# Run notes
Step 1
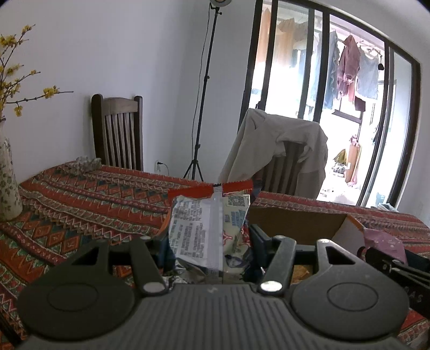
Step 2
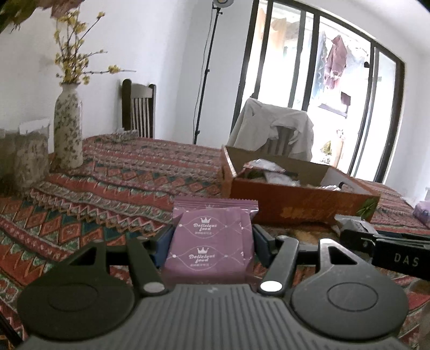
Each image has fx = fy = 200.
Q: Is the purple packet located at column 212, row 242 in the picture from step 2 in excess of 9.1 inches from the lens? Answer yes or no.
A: No.
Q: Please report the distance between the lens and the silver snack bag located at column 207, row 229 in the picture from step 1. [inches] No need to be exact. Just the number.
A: 5
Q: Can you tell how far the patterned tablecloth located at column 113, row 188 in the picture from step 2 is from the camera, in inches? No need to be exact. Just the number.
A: 13
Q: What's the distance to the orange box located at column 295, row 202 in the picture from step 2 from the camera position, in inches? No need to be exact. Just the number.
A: 12
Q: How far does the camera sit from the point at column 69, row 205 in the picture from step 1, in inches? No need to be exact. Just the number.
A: 14
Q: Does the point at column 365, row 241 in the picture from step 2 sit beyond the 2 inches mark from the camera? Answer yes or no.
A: Yes.
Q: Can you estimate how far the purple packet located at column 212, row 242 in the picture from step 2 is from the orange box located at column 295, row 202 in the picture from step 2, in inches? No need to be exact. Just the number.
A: 9
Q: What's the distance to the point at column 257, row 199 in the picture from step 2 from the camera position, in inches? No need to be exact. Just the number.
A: 12
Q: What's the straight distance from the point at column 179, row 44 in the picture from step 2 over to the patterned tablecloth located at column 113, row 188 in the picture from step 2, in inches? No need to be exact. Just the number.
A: 64
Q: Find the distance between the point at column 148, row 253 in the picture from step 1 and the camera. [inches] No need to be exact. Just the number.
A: 3
